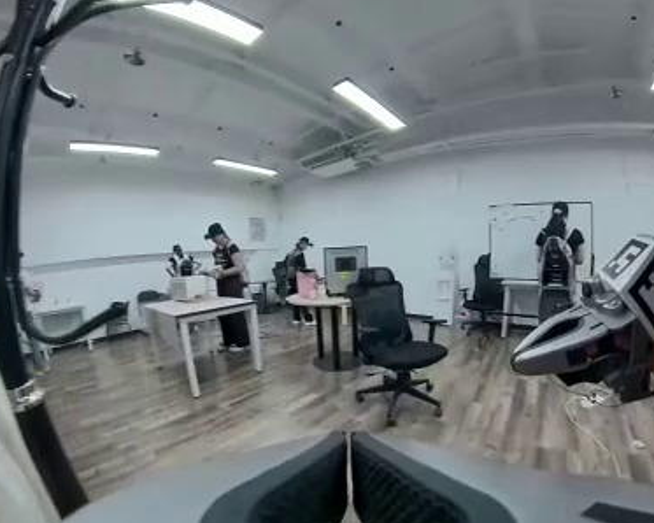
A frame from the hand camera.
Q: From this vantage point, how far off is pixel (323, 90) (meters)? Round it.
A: 3.5
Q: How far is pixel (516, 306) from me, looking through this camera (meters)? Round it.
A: 2.9
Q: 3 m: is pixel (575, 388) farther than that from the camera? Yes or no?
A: no
